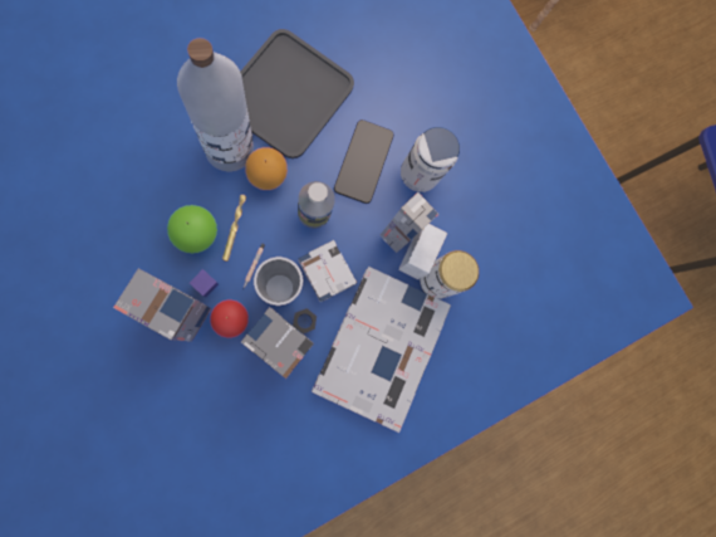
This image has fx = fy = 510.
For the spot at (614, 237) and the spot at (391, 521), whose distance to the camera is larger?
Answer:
The spot at (391, 521) is further away.
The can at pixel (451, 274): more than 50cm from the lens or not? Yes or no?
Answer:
Yes.
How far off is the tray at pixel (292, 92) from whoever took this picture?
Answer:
I'd estimate 93.8cm.
